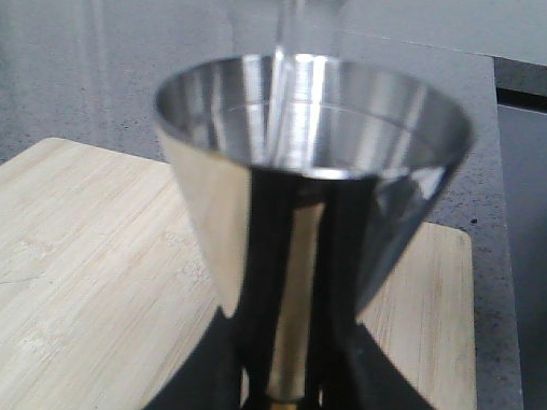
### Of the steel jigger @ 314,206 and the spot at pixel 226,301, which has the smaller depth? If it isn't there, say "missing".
the steel jigger @ 314,206

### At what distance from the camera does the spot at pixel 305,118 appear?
about 116 millimeters

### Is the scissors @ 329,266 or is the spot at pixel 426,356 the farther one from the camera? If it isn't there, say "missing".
missing

